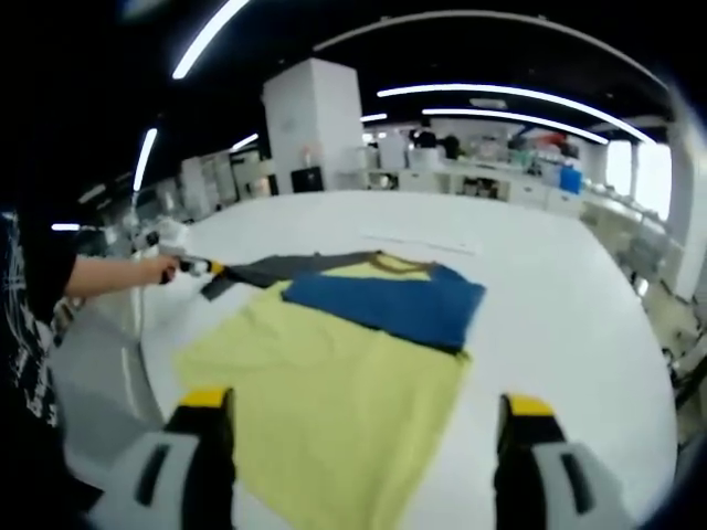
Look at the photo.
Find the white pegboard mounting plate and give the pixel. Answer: I'd need a view that shows the white pegboard mounting plate, and this one doesn't.
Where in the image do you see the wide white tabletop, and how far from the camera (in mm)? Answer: column 552, row 298, 295 mm
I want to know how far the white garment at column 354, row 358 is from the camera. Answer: I can't find the white garment in this picture.
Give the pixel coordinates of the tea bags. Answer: I'd need a view that shows the tea bags, and this one doesn't.
